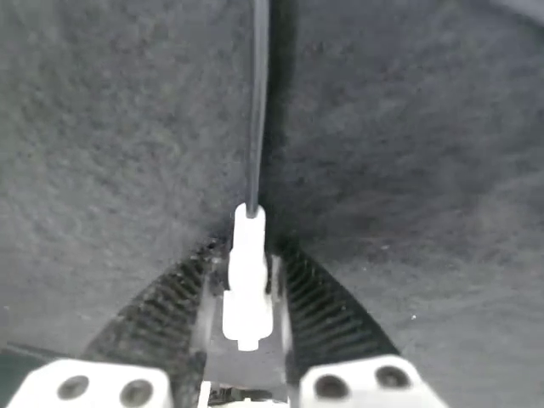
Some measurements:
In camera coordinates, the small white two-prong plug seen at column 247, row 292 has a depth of 4.6in.
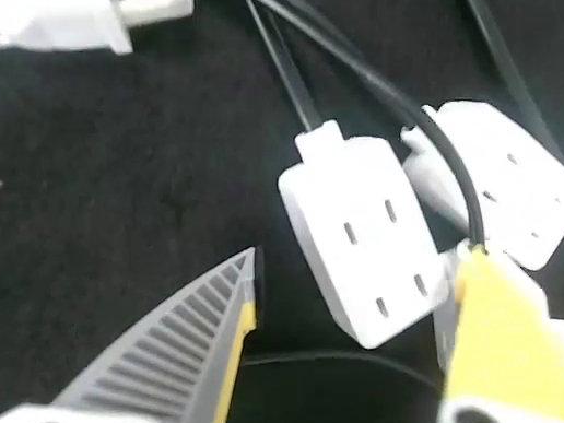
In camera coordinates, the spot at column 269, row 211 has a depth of 5.3in.
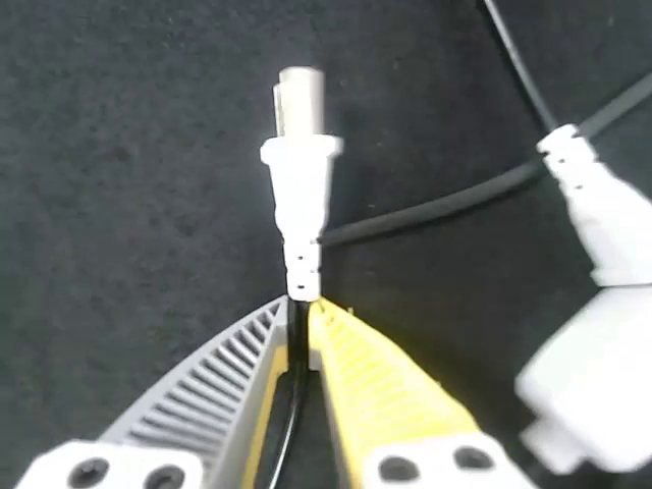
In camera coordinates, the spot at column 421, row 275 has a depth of 4.7in.
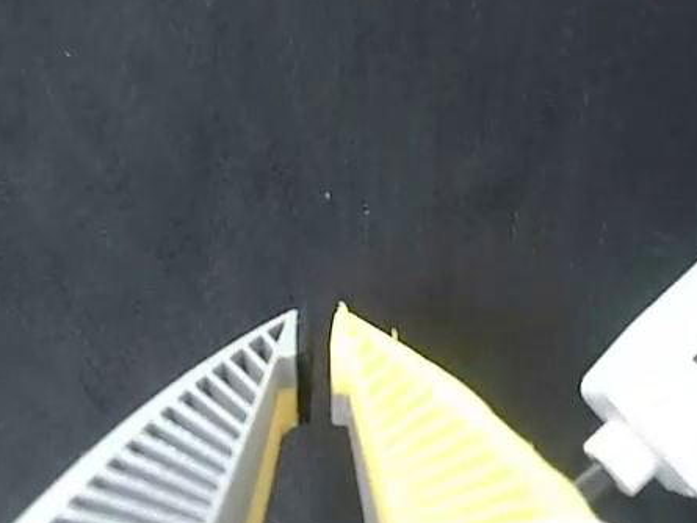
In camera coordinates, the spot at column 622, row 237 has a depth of 6.1in.
